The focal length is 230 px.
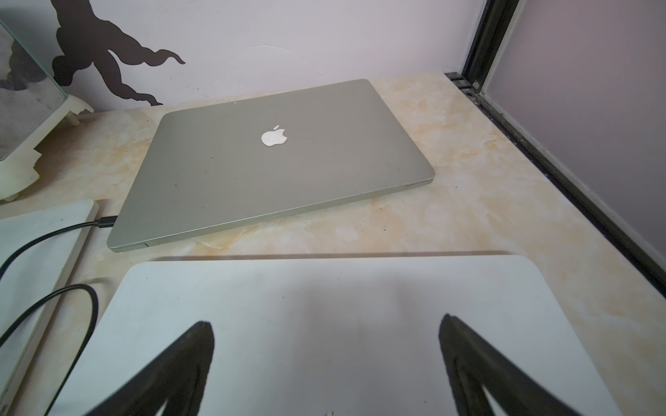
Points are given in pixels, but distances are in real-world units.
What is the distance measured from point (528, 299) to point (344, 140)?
0.207 metres

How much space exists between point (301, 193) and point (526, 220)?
0.667ft

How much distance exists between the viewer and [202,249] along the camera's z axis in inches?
8.18

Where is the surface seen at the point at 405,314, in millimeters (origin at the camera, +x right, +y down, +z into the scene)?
(53, 70, 156)

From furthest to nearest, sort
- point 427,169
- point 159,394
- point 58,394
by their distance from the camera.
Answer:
point 427,169 > point 58,394 > point 159,394

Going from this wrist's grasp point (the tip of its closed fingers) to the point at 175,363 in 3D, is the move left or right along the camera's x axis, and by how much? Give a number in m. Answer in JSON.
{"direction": "left", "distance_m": 0.048}

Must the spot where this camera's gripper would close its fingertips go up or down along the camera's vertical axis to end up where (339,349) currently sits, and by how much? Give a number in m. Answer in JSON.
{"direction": "down", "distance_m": 0.035}

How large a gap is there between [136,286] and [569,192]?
437mm

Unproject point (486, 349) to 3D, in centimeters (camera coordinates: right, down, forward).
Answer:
(5.3, 4.5, 7.6)

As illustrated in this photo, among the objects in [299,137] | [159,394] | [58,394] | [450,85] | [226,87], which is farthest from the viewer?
[226,87]

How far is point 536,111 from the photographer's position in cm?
32.2

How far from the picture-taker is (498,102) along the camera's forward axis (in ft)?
1.257

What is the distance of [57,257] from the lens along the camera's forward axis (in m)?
0.198

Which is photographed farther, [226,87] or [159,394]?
[226,87]

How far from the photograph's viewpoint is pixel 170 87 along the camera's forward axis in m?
0.398

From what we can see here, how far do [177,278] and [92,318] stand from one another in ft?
0.203

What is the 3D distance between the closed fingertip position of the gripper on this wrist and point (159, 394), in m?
0.056

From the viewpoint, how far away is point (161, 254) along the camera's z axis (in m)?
0.206

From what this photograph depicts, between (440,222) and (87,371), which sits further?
(440,222)

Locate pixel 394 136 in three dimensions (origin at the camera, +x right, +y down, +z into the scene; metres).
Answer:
(0.081, -0.072, 0.274)

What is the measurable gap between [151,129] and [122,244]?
21.1 cm

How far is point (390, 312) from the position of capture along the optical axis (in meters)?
0.157

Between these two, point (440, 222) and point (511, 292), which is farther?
point (440, 222)

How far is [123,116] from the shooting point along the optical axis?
375mm

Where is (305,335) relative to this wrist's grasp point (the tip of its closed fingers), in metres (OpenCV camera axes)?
(-0.014, 0.030, 0.056)

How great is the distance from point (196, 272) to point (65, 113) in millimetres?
326

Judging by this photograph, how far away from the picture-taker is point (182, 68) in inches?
14.97
